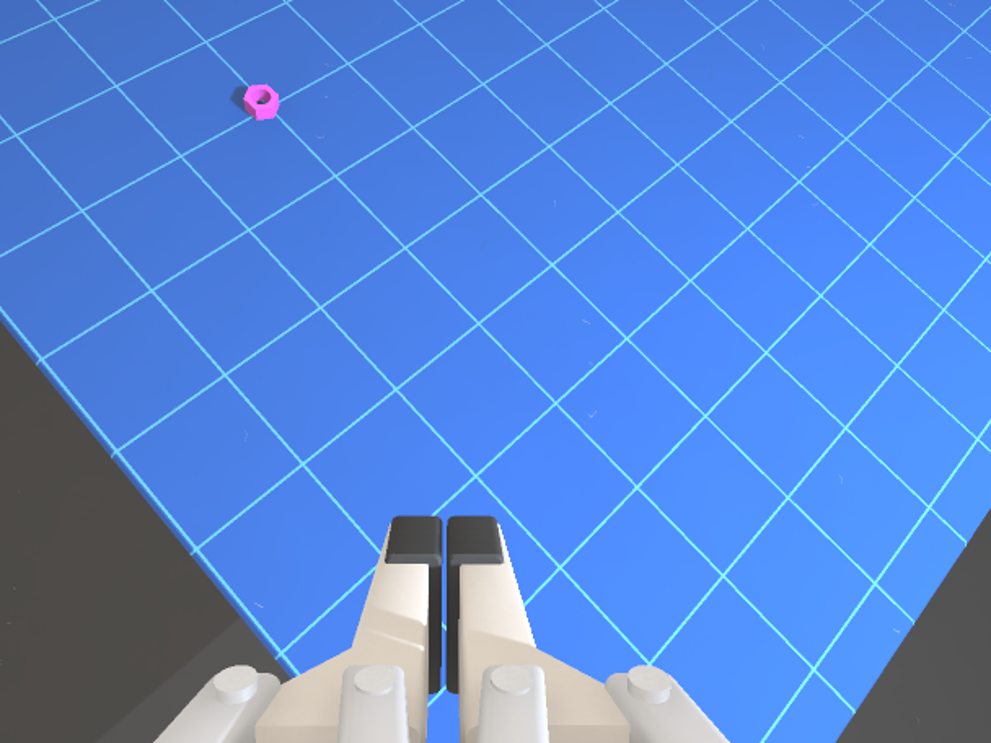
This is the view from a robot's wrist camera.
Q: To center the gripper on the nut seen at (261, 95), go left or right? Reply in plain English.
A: Should be left.
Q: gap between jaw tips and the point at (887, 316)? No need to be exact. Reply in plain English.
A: Close to 38 centimeters.
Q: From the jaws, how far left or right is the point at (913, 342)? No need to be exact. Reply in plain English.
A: I'd say 27 centimeters right.
